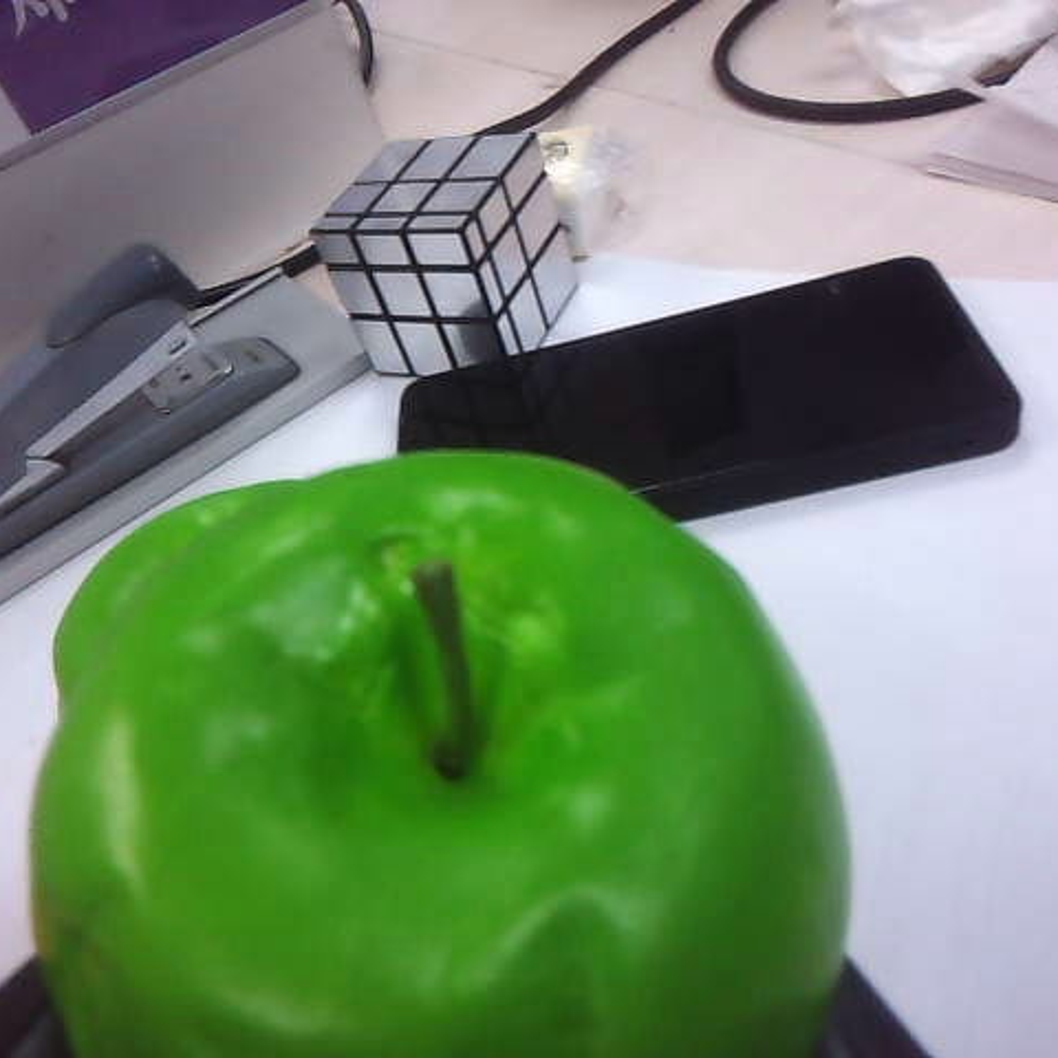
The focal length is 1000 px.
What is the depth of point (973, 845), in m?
0.190
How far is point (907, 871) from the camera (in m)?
0.189
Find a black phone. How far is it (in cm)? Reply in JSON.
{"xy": [854, 375], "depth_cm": 27.1}
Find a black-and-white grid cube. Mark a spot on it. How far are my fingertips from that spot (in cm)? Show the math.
Where the fingertips would meet: pixel (443, 932), depth ≈ 9.5 cm
Black-and-white grid cube: pixel (441, 247), depth ≈ 29.7 cm
Forward = object depth − fingertip depth = 29.7 − 9.5 = 20.2 cm
Right of the fingertips ≈ -2.0 cm
Down from the fingertips ≈ -12.2 cm
Distance = √(forward² + right² + down²) = √(20.2² + (-2.0)² + (-12.2)²) = 23.7 cm
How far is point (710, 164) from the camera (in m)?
0.395
